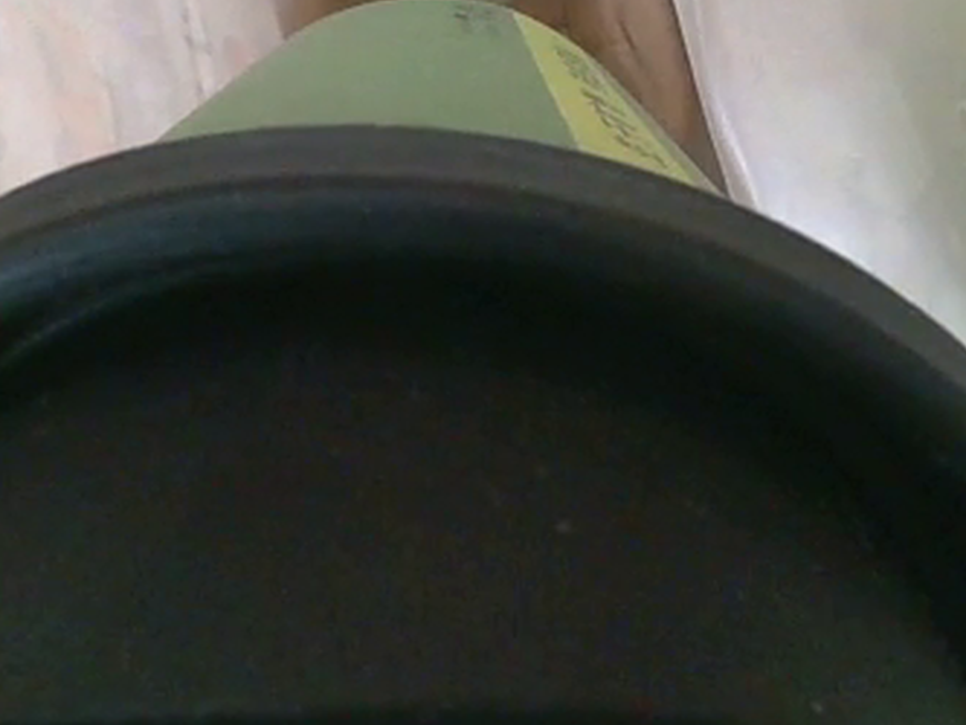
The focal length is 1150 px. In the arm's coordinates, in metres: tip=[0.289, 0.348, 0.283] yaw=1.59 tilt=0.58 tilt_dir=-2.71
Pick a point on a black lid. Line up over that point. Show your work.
Black lid: at (410, 494)
Spot straight below the gripper: (595, 403)
Gap right in the image ≈ 0.012 m, after correcting for the viewing angle (in raw pixels, the point is left of the landing spot)
Gap up in the image ≈ 0.021 m, after correcting for the viewing angle (in raw pixels, the point is below the landing spot)
Image right, in the arm's axes = (cos(yaw), sin(yaw)) = (cos(1.59), sin(1.59)) = (-0.019, 1.000)
Image up, in the arm's axes = (-sin(yaw), cos(yaw)) = (-1.000, -0.019)
Move = gap right × image right + gap up × image up = 0.012 × (-0.019, 1.000) + 0.021 × (-1.000, -0.019) = (-0.021, 0.012) m
Goal = tip + move = (0.289, 0.348) + (-0.021, 0.012) = (0.268, 0.360) m
Distance to move = √((-0.021)² + 0.012²) = 0.024 m
Lined up before moving (within 0.02 m)? 0.024 ≥ 0.02, so no
